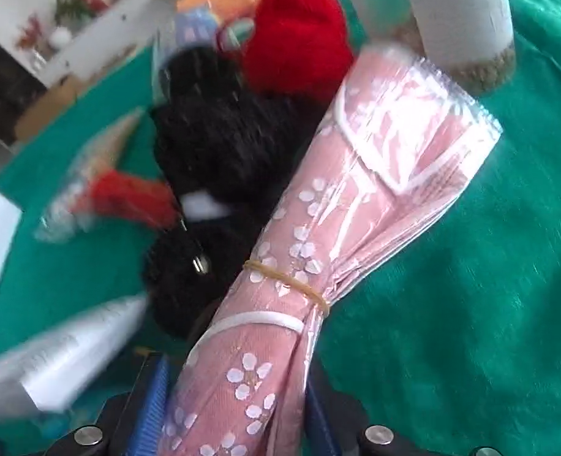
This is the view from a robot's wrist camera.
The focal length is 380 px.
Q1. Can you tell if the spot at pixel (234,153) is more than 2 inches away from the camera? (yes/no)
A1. Yes

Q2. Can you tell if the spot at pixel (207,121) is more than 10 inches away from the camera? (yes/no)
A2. No

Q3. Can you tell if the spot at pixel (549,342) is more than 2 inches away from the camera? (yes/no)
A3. Yes

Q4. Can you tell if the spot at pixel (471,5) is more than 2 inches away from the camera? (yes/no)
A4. Yes

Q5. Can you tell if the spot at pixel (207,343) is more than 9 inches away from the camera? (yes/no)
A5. No

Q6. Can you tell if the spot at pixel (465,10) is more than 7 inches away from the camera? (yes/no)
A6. No

